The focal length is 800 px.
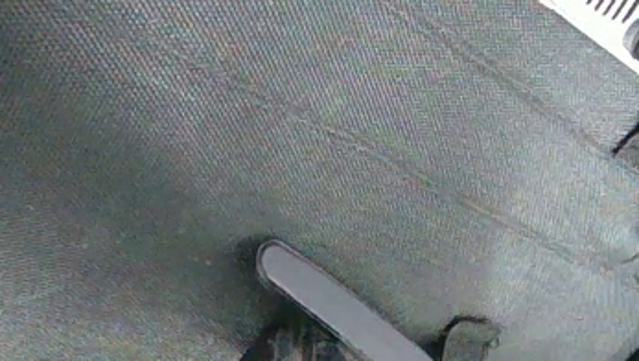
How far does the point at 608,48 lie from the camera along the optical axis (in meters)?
0.131

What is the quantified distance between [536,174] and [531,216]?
0.012 m

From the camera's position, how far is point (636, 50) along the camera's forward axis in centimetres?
13.0

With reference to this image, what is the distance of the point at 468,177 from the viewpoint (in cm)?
14.2

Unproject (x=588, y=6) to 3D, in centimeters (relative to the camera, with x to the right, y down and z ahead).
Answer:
(4.0, -2.6, 12.2)

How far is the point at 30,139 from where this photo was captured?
0.101m

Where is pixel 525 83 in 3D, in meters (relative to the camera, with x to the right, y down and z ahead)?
(0.034, -0.015, 0.132)

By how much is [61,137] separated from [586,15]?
0.258 feet

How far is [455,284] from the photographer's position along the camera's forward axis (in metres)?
0.161

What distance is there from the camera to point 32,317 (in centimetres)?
11.9

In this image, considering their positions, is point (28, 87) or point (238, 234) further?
point (238, 234)

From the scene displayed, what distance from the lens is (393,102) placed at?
0.125 m

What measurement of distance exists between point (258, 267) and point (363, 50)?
4.0 cm

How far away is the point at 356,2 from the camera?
11.1 centimetres

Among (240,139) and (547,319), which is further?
(547,319)

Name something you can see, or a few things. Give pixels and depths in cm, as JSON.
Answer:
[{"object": "open black zip case", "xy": [76, 139], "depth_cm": 10.4}]

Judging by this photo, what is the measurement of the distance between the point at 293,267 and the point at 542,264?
0.062 m

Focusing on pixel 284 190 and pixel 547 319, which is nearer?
pixel 284 190
